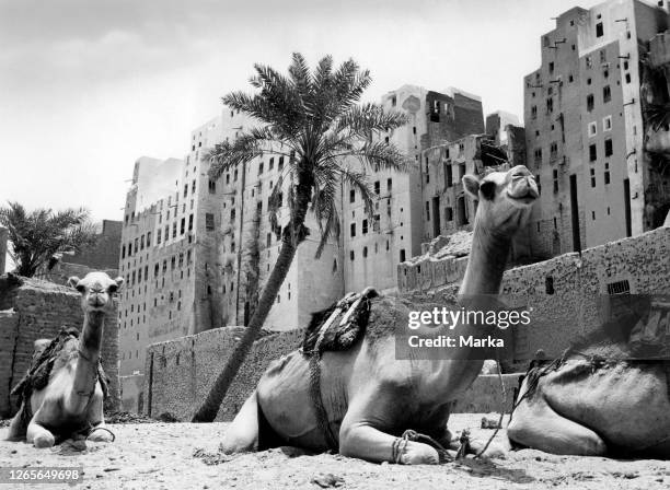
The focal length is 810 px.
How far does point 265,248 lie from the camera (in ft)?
242

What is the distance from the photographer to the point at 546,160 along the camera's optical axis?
63.4 metres

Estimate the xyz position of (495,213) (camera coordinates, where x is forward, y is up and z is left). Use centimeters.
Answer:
(637, 25, -127)

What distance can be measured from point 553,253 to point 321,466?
55.7 m

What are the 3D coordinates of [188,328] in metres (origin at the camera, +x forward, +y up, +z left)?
(77.19, -8.01, 13.99)

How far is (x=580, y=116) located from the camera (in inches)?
2382

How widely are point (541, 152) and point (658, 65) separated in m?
12.3

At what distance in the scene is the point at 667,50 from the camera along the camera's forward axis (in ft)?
178

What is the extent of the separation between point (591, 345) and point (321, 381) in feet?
8.44

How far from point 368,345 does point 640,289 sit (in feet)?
55.7

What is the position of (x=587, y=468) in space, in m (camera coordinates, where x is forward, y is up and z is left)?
(6.32, -1.76, -1.98)

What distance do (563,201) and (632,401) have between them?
56079 millimetres

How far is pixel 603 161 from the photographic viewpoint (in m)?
56.9

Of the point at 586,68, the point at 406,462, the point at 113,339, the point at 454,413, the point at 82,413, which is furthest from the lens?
the point at 586,68

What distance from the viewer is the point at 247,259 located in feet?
241

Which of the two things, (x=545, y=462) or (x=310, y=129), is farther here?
(x=310, y=129)

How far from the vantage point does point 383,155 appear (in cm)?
2267

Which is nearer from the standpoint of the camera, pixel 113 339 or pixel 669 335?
pixel 669 335

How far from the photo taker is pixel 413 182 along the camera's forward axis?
222ft

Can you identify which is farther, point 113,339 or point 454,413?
point 113,339

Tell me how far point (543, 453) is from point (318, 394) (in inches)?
82.2

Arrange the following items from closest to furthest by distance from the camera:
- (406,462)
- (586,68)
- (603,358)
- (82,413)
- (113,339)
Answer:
(406,462)
(603,358)
(82,413)
(113,339)
(586,68)

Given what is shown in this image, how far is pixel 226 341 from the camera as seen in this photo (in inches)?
1480
